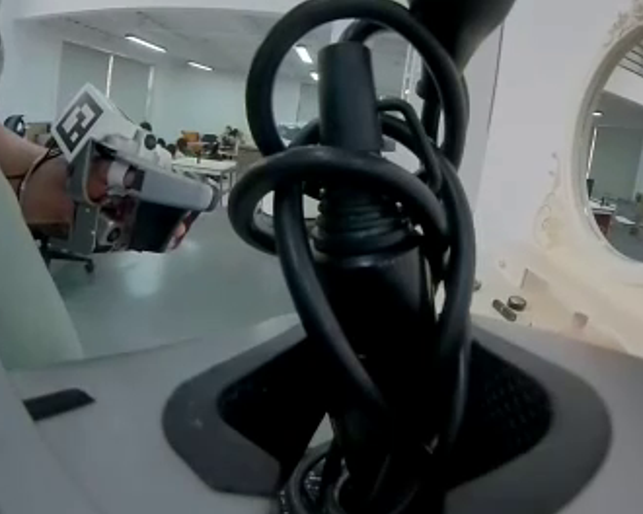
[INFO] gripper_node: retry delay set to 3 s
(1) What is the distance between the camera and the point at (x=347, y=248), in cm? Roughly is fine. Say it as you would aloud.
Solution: nine centimetres
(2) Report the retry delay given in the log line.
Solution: The retry delay is 3 s.
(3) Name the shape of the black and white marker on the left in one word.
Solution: Square
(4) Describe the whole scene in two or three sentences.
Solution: A thick black cable is coiled around a dark upright object in the middle of the view, above a grey and black surface. On the left, an arm is next to a grey device with a black and white patterned marker. Behind them is a bright room with tables and ceiling lights, and a mirror with a pale ornate frame is on the right.
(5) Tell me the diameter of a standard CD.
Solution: A standard CD is 12 centimetres in diameter.
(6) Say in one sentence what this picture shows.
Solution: A black cable is looped around a dark cylindrical object close to the camera, with a bright office-like room behind it.
